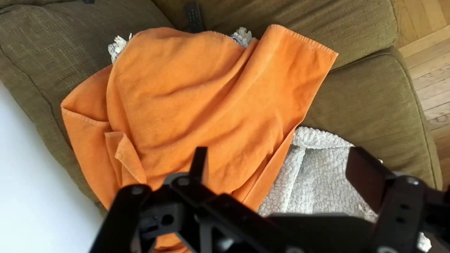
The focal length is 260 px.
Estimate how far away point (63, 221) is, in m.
0.728
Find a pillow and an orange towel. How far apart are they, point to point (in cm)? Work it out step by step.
Pillow: pixel (117, 48), depth ≈ 60.3 cm
Orange towel: pixel (200, 91), depth ≈ 62.2 cm
Offset in the image plane ≈ 21.6 cm
Depth offset = 62.2 − 60.3 = 1.9 cm
Straight-line distance = √(offset in the image plane² + depth offset²) = √(21.6² + 1.9²) = 21.7 cm
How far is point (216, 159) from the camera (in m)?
0.643
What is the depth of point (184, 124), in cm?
60.8
